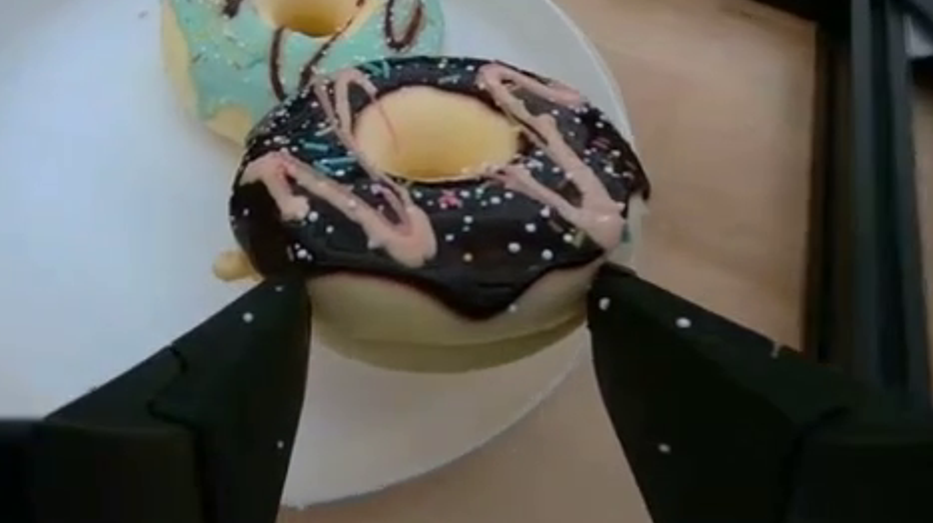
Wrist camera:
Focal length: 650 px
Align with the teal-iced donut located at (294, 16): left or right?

That's left.

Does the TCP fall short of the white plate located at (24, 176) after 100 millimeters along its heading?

no

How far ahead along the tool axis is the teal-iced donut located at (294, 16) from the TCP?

That'd be 103 millimeters.

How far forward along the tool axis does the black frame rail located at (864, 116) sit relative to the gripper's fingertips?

128 millimeters.

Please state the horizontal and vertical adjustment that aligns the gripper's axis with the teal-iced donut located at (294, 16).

Shift 38 millimeters to the left and 33 millimeters up.

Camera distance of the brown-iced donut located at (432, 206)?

That's 101 millimeters.

